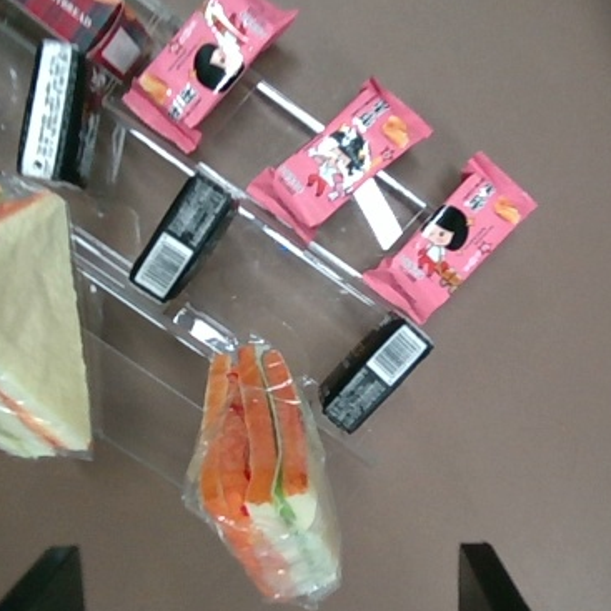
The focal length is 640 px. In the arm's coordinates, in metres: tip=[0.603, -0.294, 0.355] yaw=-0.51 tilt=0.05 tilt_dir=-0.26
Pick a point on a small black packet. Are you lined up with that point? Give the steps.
Small black packet: pixel (388, 353)
Spot straight below the gripper: (282, 407)
Error right in the image ~ 0.061 m
Error up in the image ~ 0.014 m
Image right, in the arm's axes = (cos(yaw), sin(yaw)) = (cos(-0.51), sin(-0.51)) = (0.873, -0.488)
Image up, in the arm's axes = (-sin(yaw), cos(yaw)) = (0.488, 0.873)
Move = error right * image right + error up * image up = 0.061 * (0.873, -0.488) + 0.014 * (0.488, 0.873) = (0.060, -0.018) m
Goal = tip + move = (0.603, -0.294) + (0.060, -0.018) = (0.663, -0.312) m
Distance to move = sqrt(0.060**2 + (-0.018)**2) = 0.063 m
Lined up (within 0.02 m)? 0.063 >= 0.02, so no
